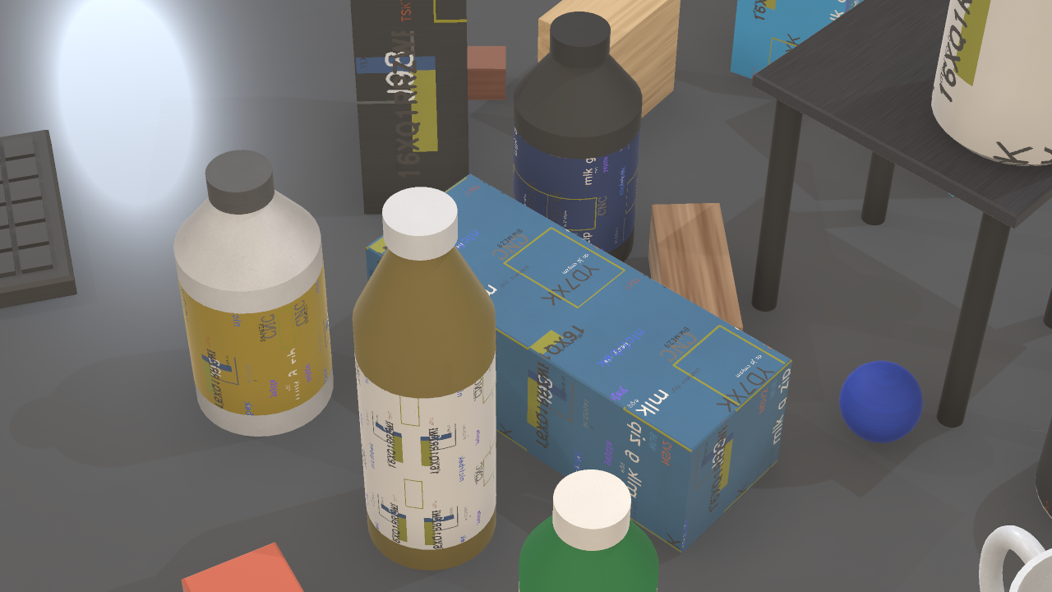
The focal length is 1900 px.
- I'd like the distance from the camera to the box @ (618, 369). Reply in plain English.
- Approximately 863 millimetres.
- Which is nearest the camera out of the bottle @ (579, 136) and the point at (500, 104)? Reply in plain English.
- It looks like the bottle @ (579, 136) is nearer.
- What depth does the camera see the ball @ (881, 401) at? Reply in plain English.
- 901 millimetres, roughly.
